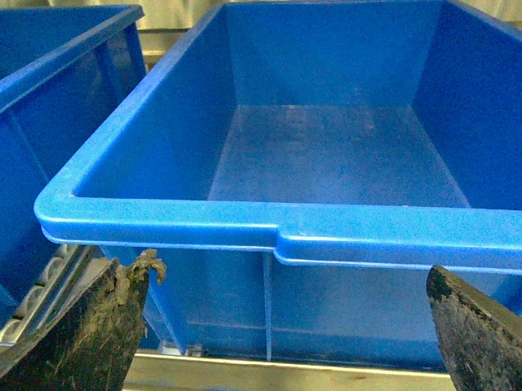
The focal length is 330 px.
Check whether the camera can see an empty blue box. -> yes
